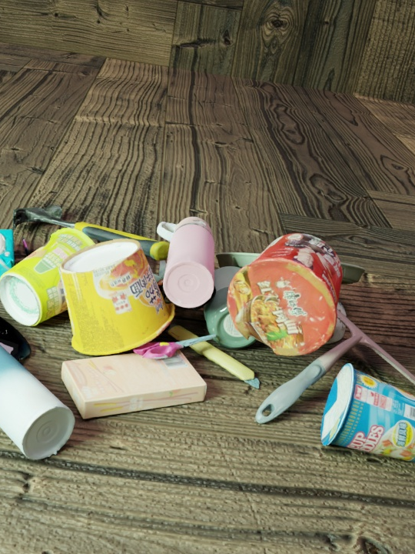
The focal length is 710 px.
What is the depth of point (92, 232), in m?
1.13
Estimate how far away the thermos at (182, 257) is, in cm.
97.8
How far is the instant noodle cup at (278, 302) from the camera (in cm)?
89.5
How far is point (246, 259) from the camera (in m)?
1.08
